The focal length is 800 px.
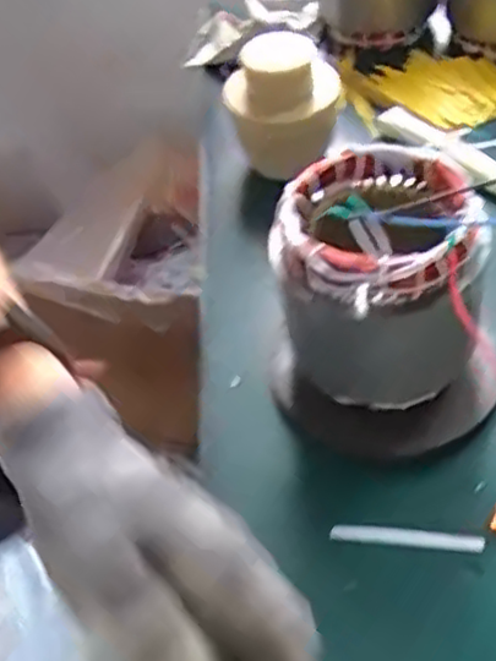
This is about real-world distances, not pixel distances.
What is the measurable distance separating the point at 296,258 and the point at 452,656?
38.5 cm

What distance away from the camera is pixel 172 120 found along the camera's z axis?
1.848 m

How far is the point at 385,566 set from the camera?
70.4 cm

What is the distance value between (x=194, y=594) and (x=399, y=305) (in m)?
0.309

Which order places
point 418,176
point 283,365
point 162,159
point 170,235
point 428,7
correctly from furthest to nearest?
point 162,159, point 170,235, point 428,7, point 283,365, point 418,176

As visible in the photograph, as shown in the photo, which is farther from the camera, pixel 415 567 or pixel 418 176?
pixel 415 567

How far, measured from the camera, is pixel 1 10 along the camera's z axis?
6.698ft

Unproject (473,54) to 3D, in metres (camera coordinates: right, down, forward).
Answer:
(0.263, -0.322, 0.931)

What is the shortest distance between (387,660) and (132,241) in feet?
3.382

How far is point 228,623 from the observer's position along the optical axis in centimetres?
27.4

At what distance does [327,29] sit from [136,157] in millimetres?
989

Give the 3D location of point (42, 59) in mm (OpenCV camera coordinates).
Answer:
(-494, -656, 2028)

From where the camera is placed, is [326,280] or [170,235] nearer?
[326,280]

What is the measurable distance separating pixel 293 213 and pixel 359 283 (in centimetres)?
7.2

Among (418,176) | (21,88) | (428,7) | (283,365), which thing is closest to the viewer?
(418,176)

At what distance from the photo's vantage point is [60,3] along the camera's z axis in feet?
6.502

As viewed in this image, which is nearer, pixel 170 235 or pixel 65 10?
pixel 170 235

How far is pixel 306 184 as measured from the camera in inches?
23.18

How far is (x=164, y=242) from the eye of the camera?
5.021 feet

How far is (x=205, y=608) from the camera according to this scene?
27.8 cm

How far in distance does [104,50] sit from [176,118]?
0.913ft

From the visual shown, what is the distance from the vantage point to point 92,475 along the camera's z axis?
0.294 m

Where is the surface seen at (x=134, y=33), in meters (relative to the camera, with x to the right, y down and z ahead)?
(-0.257, -0.679, 1.900)
